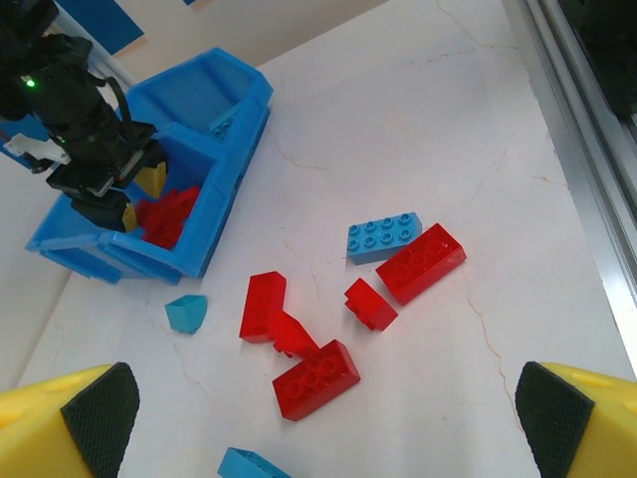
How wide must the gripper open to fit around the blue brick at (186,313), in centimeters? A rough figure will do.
4 cm.

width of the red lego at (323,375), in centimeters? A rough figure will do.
4 cm.

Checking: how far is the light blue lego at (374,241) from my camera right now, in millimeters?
339 mm.

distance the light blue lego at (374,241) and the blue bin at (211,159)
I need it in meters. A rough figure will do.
0.24 m.

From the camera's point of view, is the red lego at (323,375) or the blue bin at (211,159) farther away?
The blue bin.

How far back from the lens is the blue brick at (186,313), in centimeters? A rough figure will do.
41 cm.

